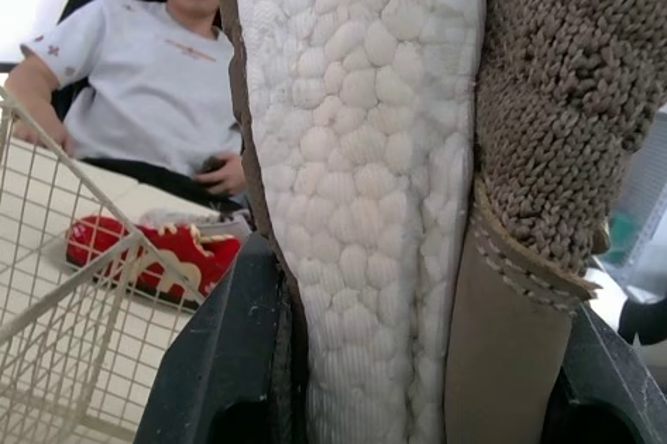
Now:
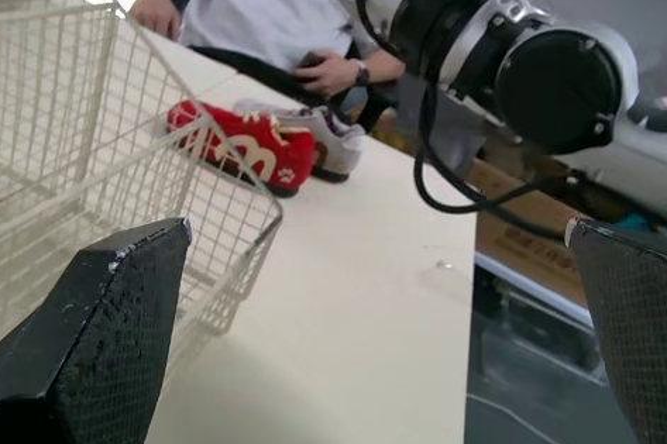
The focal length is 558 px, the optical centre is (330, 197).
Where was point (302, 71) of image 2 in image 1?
[205, 176]
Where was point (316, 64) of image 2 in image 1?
[218, 167]
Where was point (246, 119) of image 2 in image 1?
[161, 231]
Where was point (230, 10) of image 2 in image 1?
[120, 119]
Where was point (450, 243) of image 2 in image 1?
hidden
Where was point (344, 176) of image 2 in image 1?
hidden
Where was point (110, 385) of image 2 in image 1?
on the gripper
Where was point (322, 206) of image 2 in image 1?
hidden
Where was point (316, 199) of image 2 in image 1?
hidden
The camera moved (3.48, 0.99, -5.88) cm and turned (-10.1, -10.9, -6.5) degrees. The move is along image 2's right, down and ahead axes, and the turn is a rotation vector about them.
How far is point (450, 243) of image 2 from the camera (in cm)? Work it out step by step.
Match in image 1: hidden, so can't triangulate
Depth ≈ 64.9 cm
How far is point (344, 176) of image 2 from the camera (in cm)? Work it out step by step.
Match in image 1: hidden, so can't triangulate
Depth ≈ 66.2 cm
